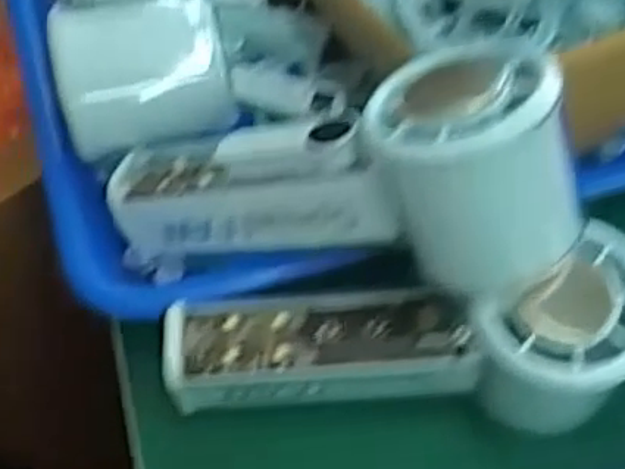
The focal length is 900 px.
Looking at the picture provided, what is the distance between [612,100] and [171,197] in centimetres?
15.3

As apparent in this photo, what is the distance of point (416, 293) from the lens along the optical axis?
29.0cm

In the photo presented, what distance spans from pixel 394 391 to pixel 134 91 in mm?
137

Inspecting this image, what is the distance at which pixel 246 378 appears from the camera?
29.0 cm

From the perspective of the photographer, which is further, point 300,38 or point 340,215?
point 300,38

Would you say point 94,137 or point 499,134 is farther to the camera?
point 94,137

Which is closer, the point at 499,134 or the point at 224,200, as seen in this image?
the point at 499,134

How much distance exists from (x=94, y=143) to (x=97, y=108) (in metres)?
0.015

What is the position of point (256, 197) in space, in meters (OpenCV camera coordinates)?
(-0.018, -0.012, 0.292)

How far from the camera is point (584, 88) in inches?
11.68

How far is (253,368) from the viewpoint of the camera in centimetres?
28.7

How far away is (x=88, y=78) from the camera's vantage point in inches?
12.59

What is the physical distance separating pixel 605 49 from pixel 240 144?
0.121m

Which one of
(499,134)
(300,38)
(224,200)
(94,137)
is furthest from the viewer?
(300,38)

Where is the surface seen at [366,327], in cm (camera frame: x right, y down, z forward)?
(1.8, 3.0, 29.0)

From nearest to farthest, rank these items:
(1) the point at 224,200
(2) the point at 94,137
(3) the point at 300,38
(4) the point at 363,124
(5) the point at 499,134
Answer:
(5) the point at 499,134 → (4) the point at 363,124 → (1) the point at 224,200 → (2) the point at 94,137 → (3) the point at 300,38

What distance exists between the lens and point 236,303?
0.299 metres

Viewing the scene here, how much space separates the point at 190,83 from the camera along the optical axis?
1.025 ft

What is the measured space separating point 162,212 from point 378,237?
7.5cm

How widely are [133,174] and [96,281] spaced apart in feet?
0.131

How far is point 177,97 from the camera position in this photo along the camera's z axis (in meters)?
0.315

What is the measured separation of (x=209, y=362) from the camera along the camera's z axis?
11.33 inches

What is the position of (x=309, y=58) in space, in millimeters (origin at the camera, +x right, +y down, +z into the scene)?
(-1, -74, 378)
